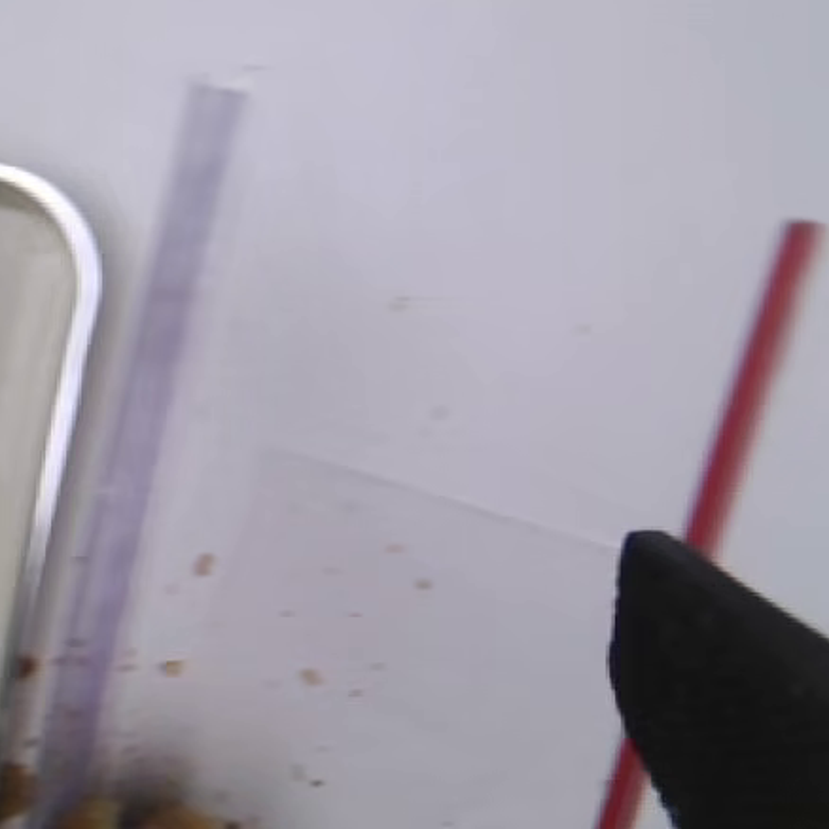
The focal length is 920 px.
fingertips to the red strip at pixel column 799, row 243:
right 5.6 inches, up 0.2 inches, forward 6.0 inches
